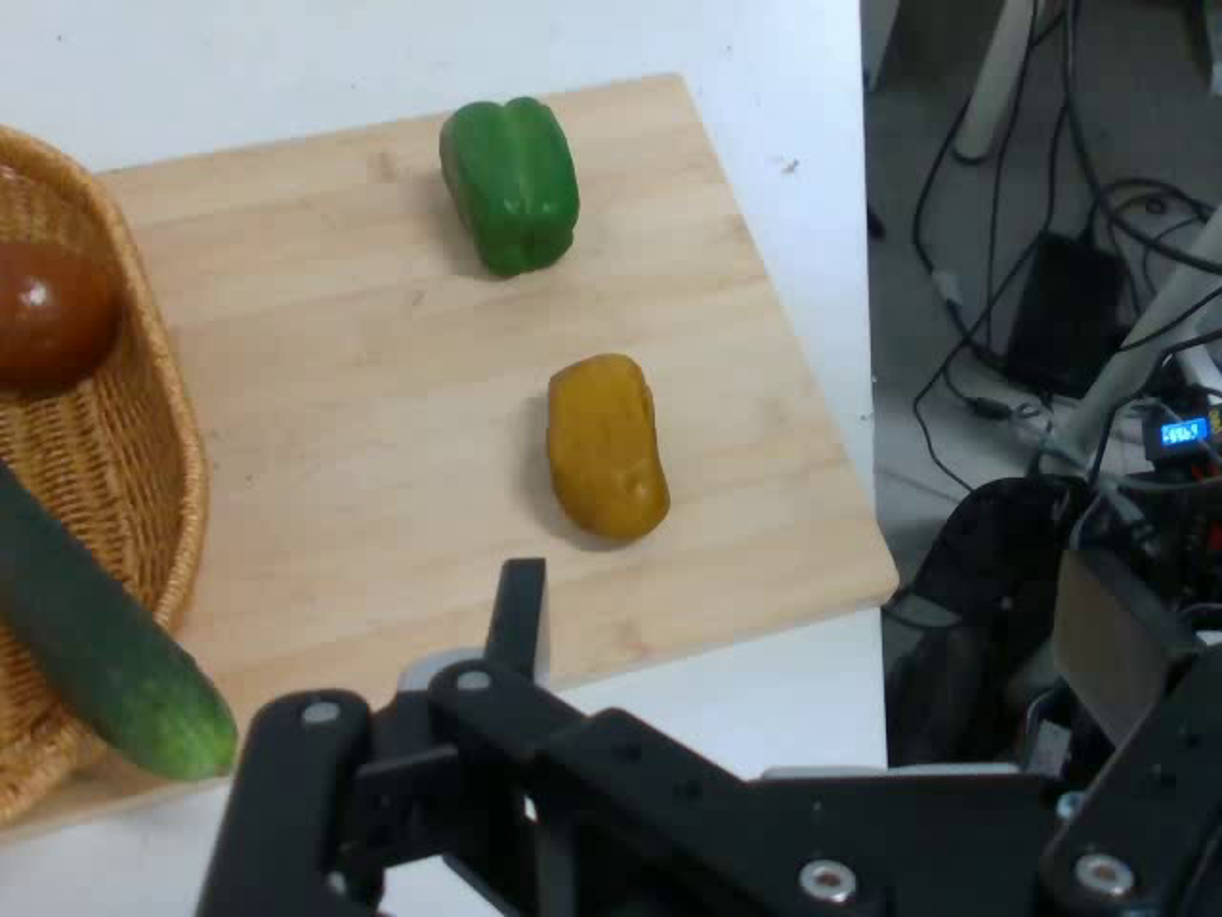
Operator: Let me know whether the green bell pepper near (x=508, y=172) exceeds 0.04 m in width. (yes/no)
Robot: Yes.
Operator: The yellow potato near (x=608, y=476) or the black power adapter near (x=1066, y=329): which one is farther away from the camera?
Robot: The black power adapter.
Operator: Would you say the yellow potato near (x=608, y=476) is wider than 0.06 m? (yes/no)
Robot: No.
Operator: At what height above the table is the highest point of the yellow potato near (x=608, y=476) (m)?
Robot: ~0.06 m.
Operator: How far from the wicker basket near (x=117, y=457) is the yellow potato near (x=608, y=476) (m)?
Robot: ~0.24 m.
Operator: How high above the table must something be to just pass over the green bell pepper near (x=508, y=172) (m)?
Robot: ~0.07 m.
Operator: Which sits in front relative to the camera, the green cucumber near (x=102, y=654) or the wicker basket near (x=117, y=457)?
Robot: The green cucumber.
